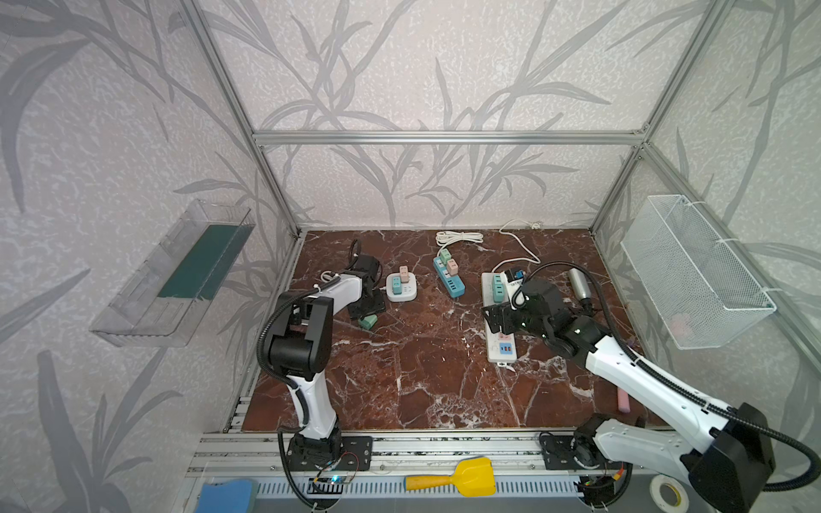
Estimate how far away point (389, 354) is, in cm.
92.6
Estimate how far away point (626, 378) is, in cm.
49.8
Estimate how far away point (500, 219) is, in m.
1.27
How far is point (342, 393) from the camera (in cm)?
85.2
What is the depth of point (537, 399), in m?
0.84
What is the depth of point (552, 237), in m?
1.23
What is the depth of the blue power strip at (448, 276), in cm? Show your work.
Real size: about 16.4 cm
Edge pixels: (437, 256), (459, 296)
Apparent size = sqrt((459 - 437)^2 + (296 - 256)^2) = 46 px
Focal length: about 310 px
Depth = focal length * real size / apparent size = 310 * 16.4 / 46 = 110.5 cm
